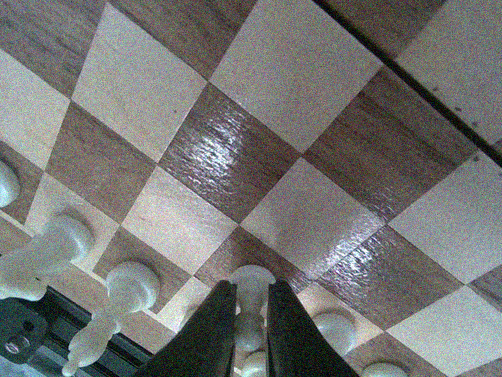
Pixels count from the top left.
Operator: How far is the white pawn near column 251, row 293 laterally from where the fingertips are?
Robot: 1 millimetre to the left.
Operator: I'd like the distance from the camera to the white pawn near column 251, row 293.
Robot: ~91 millimetres.
